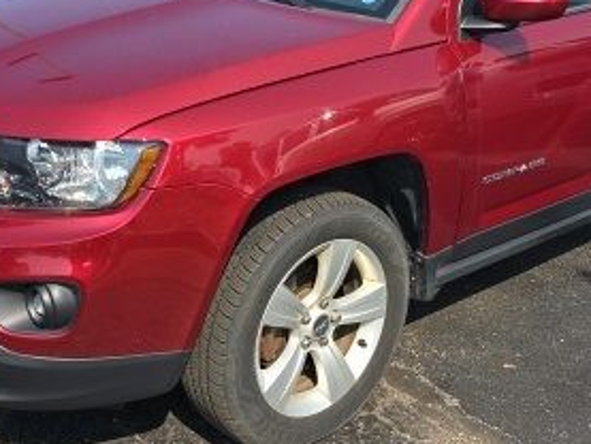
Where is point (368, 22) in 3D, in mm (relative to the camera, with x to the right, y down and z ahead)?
(224, -616, 3149)

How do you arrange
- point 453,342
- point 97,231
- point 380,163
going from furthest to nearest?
point 453,342, point 380,163, point 97,231

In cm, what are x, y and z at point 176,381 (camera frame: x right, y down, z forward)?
(-32, 42, 288)

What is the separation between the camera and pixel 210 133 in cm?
266

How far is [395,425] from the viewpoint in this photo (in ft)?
11.1

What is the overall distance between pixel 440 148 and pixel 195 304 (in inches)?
37.9

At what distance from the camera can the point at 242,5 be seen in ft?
10.8

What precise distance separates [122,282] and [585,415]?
172 centimetres

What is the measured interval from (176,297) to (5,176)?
0.53m

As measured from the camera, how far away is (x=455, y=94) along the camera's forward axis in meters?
3.23

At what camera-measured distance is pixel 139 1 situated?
337 centimetres

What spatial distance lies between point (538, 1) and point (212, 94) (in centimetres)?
113

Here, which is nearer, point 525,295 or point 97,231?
point 97,231

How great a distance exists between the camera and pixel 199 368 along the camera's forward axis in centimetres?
292

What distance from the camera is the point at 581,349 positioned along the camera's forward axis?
3960 millimetres

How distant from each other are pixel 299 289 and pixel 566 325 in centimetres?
147

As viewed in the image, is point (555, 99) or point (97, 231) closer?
point (97, 231)

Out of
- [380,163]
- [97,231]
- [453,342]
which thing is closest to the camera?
[97,231]

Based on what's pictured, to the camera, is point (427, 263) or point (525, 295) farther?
point (525, 295)

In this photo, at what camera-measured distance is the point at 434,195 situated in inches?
130

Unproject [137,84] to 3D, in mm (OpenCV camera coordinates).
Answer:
(-409, -358, 2689)

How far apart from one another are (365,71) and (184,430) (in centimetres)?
125

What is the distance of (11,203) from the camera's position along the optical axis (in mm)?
2615
